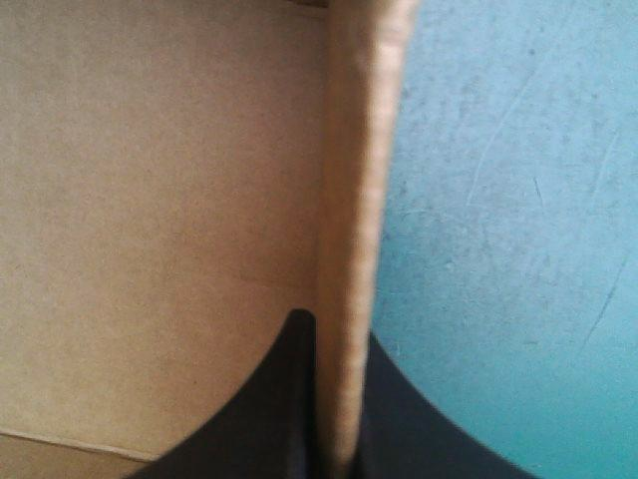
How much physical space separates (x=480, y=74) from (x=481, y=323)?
0.341 feet

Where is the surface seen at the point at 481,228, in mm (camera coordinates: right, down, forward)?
(69, 5, 207)

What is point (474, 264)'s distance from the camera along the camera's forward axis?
0.209 meters

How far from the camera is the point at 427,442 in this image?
0.221 feet

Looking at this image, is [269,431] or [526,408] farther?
[526,408]

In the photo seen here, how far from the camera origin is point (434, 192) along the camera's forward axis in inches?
8.13

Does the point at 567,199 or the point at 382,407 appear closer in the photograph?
the point at 382,407

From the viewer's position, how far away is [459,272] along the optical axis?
0.686 feet

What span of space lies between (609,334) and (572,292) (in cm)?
2.4

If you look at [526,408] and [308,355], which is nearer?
[308,355]

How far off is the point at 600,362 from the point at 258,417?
19.0cm

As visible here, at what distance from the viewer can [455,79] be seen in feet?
0.663

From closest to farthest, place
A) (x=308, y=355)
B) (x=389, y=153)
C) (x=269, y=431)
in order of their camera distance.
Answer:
(x=269, y=431) < (x=308, y=355) < (x=389, y=153)

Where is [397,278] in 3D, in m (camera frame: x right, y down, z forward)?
(0.034, 0.027, 0.210)

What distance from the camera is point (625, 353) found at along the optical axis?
0.688ft

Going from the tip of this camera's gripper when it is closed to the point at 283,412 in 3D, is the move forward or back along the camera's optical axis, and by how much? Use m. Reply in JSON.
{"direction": "back", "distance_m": 0.047}

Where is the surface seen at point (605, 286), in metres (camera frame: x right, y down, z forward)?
(0.120, 0.029, 0.208)

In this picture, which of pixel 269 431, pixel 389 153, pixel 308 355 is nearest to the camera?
pixel 269 431

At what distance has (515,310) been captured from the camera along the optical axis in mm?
210

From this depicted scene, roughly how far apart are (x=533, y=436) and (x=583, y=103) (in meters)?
0.142

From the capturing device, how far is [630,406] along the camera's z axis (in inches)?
8.33

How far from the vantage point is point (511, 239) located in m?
0.207

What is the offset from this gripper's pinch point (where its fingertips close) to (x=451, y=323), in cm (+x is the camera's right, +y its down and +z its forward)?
(5.6, 1.4, 8.9)

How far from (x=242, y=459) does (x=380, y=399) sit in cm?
2.6

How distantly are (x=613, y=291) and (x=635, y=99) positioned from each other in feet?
0.260

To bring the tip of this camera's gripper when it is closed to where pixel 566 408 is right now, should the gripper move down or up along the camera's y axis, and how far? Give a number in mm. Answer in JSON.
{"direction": "down", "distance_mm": 50}

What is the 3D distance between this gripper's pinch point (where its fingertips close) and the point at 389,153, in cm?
9.7
